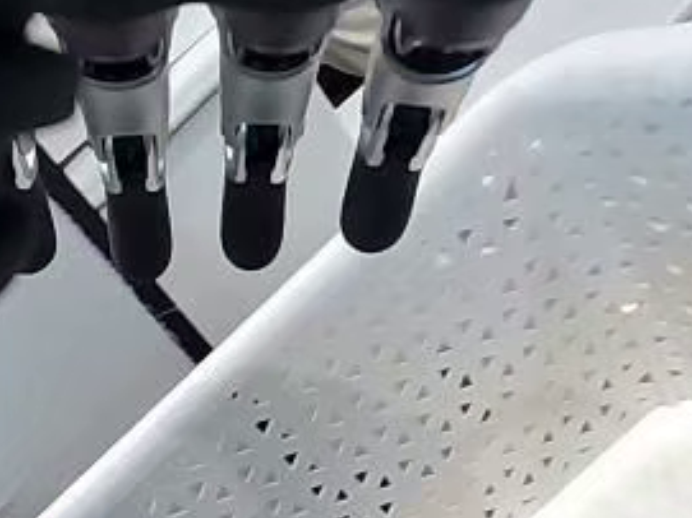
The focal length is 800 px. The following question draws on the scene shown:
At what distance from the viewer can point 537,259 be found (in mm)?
317

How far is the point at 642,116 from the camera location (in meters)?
0.284

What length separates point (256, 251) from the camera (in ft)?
0.711

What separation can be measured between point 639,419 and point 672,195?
107mm

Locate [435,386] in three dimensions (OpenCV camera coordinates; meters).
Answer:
(0.033, 0.047, 0.309)

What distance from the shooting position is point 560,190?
0.312 metres

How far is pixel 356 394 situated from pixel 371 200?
0.124 meters

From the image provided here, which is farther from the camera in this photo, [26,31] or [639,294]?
[639,294]

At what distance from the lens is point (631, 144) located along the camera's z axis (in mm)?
293

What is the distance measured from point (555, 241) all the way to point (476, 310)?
36 millimetres

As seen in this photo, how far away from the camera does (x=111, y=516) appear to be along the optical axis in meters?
0.248

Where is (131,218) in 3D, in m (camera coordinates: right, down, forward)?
(-0.051, -0.011, 0.193)

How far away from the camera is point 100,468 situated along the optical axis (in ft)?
0.815

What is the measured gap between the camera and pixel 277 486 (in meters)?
0.283

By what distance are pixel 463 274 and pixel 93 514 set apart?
154 millimetres

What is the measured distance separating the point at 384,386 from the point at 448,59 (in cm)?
18.1

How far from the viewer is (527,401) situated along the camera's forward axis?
0.334 m

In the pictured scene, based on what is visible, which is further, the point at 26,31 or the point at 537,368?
the point at 537,368

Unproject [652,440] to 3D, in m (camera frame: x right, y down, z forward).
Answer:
(0.120, 0.075, 0.352)

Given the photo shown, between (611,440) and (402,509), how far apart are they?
9.7 cm
